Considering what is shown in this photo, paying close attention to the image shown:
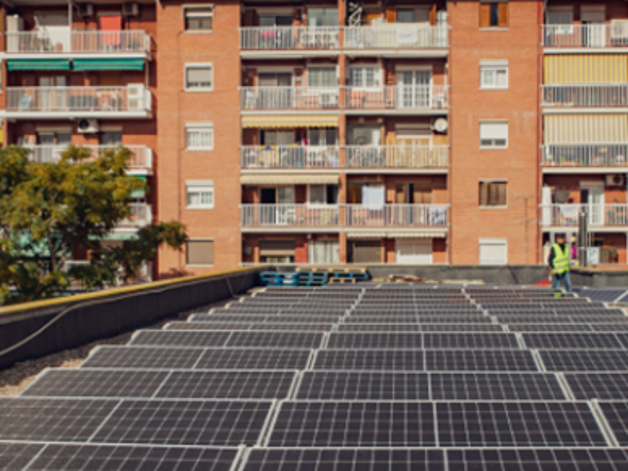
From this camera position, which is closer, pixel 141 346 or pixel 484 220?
pixel 141 346

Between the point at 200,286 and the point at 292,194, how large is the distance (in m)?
16.9

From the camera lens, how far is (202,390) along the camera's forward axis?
754 centimetres

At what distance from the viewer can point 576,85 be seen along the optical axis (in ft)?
100

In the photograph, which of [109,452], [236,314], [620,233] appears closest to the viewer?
[109,452]

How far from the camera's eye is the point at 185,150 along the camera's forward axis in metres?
33.8

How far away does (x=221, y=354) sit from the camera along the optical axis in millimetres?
9187

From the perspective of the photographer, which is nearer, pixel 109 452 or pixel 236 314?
pixel 109 452

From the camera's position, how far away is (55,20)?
118ft

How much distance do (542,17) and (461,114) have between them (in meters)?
6.77

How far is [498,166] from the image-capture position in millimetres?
31085

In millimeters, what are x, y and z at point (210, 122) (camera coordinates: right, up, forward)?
(-5334, 5939, 33539)

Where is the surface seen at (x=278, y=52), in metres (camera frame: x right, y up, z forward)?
(-1.74, 9.56, 32.90)

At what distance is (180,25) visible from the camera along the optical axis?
3383 cm

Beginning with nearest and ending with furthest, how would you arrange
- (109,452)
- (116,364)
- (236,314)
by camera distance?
1. (109,452)
2. (116,364)
3. (236,314)

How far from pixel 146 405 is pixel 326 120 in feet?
88.9

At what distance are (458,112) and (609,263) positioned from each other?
36.6ft

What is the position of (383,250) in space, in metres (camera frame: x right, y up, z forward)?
(3.84, -0.84, 32.96)

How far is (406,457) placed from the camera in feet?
15.1

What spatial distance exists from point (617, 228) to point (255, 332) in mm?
25327

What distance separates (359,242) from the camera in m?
33.3

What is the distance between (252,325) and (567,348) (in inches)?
252

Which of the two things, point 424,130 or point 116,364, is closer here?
point 116,364
